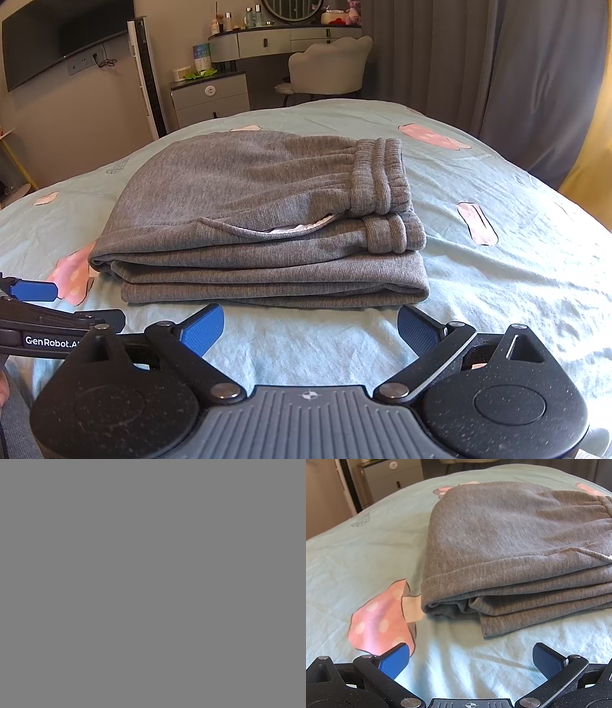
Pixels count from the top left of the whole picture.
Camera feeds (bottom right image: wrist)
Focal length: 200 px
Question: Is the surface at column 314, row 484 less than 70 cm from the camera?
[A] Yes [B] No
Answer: B

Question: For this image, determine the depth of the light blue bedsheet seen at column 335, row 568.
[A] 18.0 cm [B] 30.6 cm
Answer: B

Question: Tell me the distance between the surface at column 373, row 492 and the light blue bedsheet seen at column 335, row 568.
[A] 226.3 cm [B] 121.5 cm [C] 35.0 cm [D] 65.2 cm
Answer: B

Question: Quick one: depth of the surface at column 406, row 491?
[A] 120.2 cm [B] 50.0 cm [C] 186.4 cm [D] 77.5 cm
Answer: B

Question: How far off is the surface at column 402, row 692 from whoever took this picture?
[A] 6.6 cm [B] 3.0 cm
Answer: A

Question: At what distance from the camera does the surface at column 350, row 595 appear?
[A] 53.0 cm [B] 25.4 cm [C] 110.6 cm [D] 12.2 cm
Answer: B

